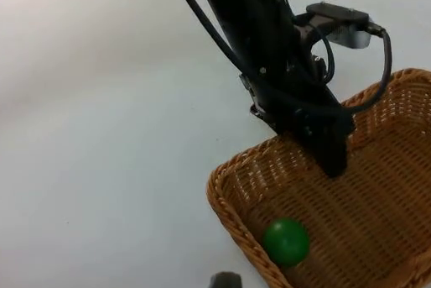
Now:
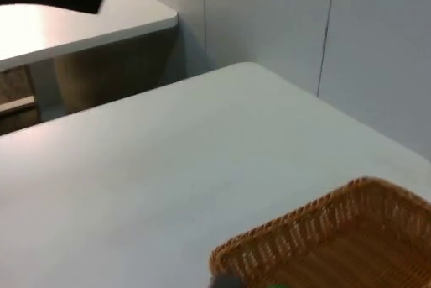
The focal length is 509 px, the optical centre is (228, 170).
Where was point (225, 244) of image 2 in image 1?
[229, 162]
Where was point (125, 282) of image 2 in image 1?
[107, 197]
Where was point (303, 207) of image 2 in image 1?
hidden
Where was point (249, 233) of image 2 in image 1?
[258, 147]
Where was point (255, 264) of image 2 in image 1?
[263, 183]
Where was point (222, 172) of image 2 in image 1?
hidden
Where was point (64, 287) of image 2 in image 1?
[34, 201]
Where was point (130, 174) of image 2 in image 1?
[113, 47]
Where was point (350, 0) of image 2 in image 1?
out of view
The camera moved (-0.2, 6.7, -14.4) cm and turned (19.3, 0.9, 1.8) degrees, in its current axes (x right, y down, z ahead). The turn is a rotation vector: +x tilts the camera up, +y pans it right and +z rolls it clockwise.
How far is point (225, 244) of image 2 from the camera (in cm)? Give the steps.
Same point in image 1: (229, 162)
Lens distortion: small
With the camera's turn undone = (229, 162) rotated by (-19.3, -0.9, -1.8) degrees = (223, 339)
Disparity in y = 339 - 244 = 95 px
Pixels from centre = 339 - 170 = 169 px
Depth = (focal length * move down - pixels from centre * move ahead) / disparity = (509 * 6.7 - 169 * (-14.4)) / 95 = (3410.3 - (-2433.6)) / 95 = 5843.9 / 95 = 61.5 cm
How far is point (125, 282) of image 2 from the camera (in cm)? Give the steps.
Same point in image 1: (107, 197)
Lens distortion: small
With the camera's turn undone = (107, 197) rotated by (-19.3, -0.9, -1.8) degrees = (92, 384)
Disparity in y = 384 - 282 = 102 px
Pixels from centre = 384 - 170 = 214 px
Depth = (focal length * move down - pixels from centre * move ahead) / disparity = (509 * 6.7 - 214 * (-14.4)) / 102 = (3410.3 - (-3081.6)) / 102 = 6491.9 / 102 = 63.6 cm
